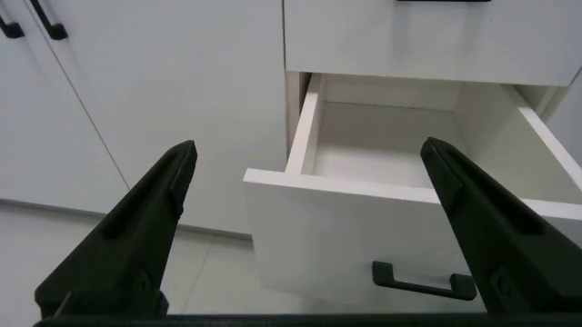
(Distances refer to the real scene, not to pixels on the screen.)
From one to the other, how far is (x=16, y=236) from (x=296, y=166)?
3.031ft

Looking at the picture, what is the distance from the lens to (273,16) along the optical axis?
1.244 feet

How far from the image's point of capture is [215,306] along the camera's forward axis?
0.649 meters

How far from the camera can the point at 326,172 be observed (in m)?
0.506

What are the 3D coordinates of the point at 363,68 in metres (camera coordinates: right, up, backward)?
(0.100, 0.137, -0.403)

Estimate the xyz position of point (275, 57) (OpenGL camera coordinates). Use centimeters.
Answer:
(-1.9, 15.5, -41.3)

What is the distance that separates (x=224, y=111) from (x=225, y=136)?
0.050m

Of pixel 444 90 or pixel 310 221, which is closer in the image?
pixel 310 221

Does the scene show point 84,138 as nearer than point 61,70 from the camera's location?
No

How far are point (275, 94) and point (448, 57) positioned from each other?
237mm

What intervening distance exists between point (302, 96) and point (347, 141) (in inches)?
5.69

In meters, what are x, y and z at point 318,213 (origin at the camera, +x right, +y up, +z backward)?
(0.028, -0.042, -0.282)

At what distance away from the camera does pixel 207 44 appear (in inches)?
16.44

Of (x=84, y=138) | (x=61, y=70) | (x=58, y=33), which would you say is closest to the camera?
(x=58, y=33)

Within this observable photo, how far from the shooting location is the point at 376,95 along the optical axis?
640mm

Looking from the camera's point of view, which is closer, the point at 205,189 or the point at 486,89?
the point at 486,89

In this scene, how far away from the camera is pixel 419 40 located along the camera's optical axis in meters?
0.369

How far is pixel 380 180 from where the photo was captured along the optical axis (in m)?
0.493

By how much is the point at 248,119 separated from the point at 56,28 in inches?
11.90

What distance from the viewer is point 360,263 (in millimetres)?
324

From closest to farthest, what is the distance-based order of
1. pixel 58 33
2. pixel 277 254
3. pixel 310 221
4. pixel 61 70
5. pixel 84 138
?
pixel 310 221
pixel 277 254
pixel 58 33
pixel 61 70
pixel 84 138

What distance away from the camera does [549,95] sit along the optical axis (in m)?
0.396

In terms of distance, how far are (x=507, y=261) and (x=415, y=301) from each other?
1.057ft
